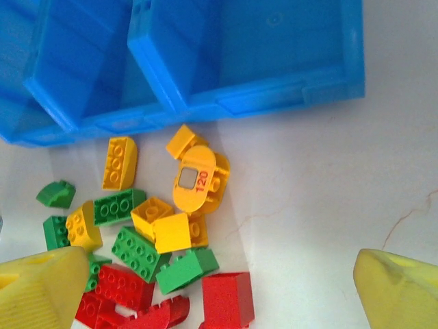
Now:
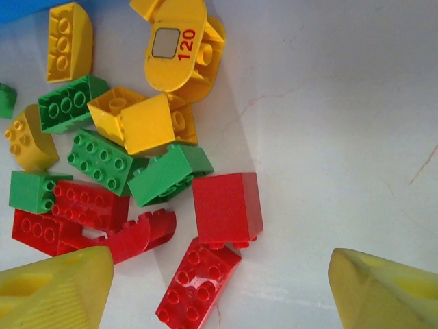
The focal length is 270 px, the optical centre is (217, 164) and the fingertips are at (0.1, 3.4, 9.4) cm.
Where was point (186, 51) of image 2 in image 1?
[201, 186]
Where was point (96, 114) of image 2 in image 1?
[136, 220]
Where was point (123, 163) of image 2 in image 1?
[153, 258]
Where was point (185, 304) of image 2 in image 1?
out of view
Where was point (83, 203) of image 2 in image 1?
[120, 286]
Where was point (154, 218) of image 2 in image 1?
[173, 303]
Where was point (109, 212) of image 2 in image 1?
[139, 296]
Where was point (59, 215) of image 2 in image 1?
[100, 294]
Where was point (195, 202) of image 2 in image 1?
[203, 295]
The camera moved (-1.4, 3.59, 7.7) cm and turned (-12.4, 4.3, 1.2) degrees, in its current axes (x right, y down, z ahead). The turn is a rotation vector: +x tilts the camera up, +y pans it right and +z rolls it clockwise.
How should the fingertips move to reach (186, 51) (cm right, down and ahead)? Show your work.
Match in image 1: (201, 186)
Lens distortion: small
With the camera's turn undone = (201, 186) rotated by (12.4, -4.3, -1.2) degrees = (180, 128)
Parallax in y = 128 - 51 = 77 px
Pixels from centre = 128 - 164 = -36 px
Depth = (focal length * move down - pixels from centre * move ahead) / parallax = (270 * 3.59 - (-36) * 7.7) / 77 = (969.3 - (-277.2)) / 77 = 1246.5 / 77 = 16.2 cm
Right of the camera = (x - centre x) * depth / focal length = (186 - 217) * 16.2 / 270 = -1.9 cm
Down from the camera = (y - centre y) * depth / focal length = (51 - 164) * 16.2 / 270 = -6.8 cm
From the fingertips = (right, down, depth) - fingertips = (-1.9, -6.8, 16.2) - (0.1, 3.4, 9.4) = (-2.0, -10.2, 6.8) cm
Between the fingers? no
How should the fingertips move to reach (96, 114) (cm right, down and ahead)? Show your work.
Match in image 1: (136, 220)
Lens distortion: small
With the camera's turn undone = (136, 220) rotated by (12.4, -4.3, -1.2) degrees = (116, 163)
Parallax in y = 163 - 114 = 49 px
Pixels from centre = 163 - 164 = -1 px
Depth = (focal length * move down - pixels from centre * move ahead) / parallax = (270 * 3.59 - (-1) * 7.7) / 49 = (969.3 - (-7.7)) / 49 = 977 / 49 = 19.9 cm
Right of the camera = (x - centre x) * depth / focal length = (96 - 217) * 19.9 / 270 = -8.9 cm
Down from the camera = (y - centre y) * depth / focal length = (114 - 164) * 19.9 / 270 = -3.7 cm
From the fingertips = (right, down, depth) - fingertips = (-8.9, -3.7, 19.9) - (0.1, 3.4, 9.4) = (-9.0, -7.1, 10.5) cm
Between the fingers? no
